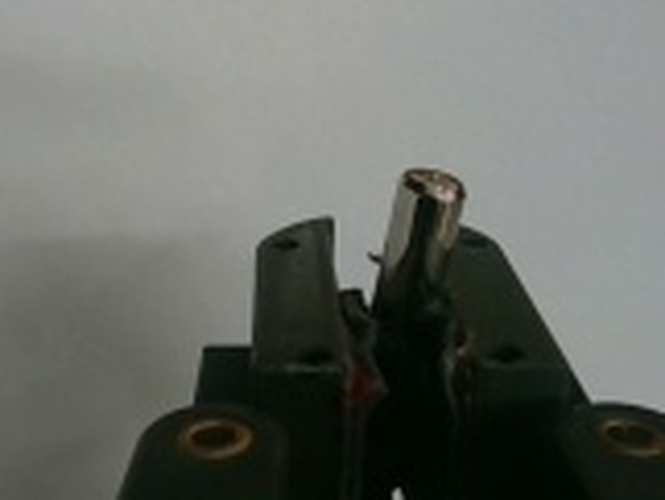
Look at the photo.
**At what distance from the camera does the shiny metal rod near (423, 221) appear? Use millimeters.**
89 millimeters

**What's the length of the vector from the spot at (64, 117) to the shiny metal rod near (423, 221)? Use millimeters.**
66 millimeters

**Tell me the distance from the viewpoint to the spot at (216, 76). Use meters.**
0.151 meters

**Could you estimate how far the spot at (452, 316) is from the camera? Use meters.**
0.087 meters

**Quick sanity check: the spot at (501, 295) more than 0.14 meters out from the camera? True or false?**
false

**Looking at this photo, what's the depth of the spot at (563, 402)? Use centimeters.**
7.9 centimeters

